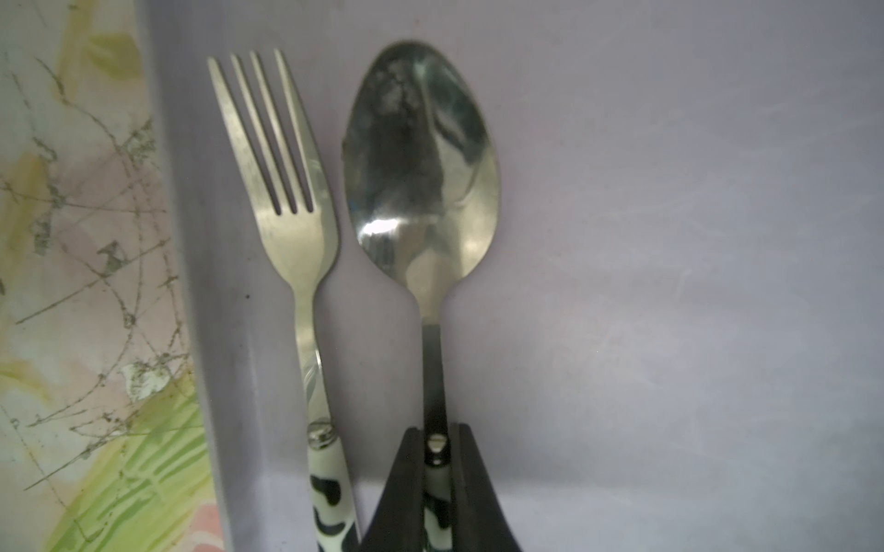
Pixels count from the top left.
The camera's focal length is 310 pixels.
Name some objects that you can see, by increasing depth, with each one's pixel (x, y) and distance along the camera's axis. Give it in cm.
- white plastic tray: [667, 336], 9.0 cm
- silver metal fork: [301, 243], 9.0 cm

